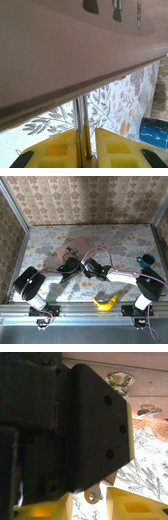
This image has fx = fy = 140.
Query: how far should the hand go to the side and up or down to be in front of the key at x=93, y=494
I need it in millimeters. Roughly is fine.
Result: Needs 3 mm right and 2 mm down to point at the key at x=93, y=494.
